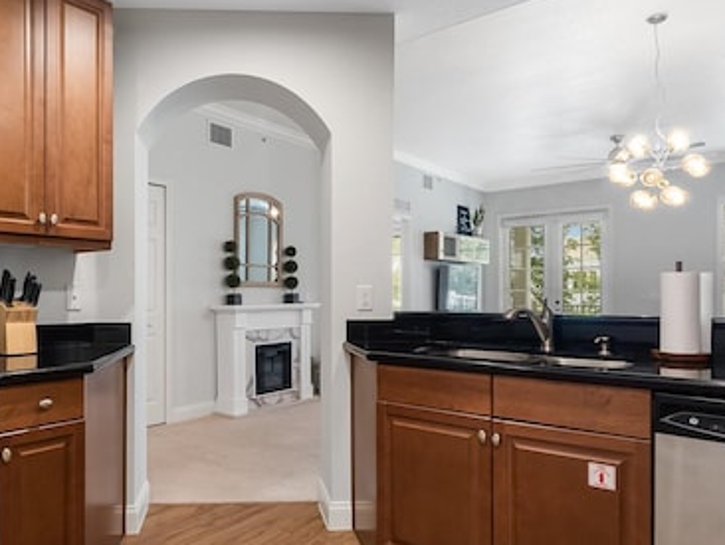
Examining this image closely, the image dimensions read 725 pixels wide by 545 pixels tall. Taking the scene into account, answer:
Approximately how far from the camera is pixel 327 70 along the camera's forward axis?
292 cm

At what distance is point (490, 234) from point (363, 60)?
6861mm

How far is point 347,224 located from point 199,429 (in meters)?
2.74

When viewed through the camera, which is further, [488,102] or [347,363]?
[488,102]

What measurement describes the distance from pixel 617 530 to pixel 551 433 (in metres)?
0.34

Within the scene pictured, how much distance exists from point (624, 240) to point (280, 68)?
22.5 ft

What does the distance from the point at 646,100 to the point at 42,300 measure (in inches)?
213

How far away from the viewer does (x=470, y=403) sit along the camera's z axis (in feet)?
6.95

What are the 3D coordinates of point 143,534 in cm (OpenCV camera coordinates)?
(-109, 130, 256)

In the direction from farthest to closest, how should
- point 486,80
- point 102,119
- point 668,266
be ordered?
point 668,266
point 486,80
point 102,119

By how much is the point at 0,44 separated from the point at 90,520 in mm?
1852

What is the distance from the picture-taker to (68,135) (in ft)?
7.33

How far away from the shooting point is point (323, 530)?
2767 millimetres

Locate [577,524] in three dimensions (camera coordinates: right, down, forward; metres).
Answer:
(0.68, 0.83, 1.91)

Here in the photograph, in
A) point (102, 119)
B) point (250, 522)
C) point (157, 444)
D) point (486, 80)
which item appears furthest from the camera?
point (486, 80)

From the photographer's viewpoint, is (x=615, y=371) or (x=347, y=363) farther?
(x=347, y=363)

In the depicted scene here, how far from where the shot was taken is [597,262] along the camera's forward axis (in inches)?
339

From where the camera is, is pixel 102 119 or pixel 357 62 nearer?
pixel 102 119

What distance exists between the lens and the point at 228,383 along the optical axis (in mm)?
5283

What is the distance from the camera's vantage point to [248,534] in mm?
2650

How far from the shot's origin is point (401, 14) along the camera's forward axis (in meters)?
3.03

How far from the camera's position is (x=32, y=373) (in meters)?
1.67

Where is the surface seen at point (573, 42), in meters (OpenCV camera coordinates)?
(1.41, -1.57, 4.28)
